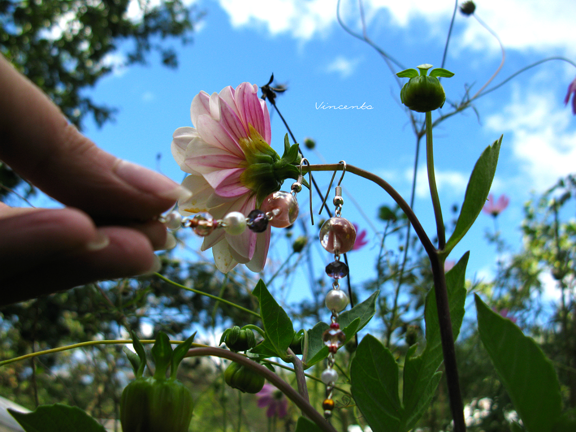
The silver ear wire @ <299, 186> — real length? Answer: About 2.1 cm, I think.
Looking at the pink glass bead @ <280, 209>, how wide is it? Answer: I'd say 1.1 cm.
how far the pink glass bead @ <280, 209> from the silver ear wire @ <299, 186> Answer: Roughly 1.1 cm in a straight line.
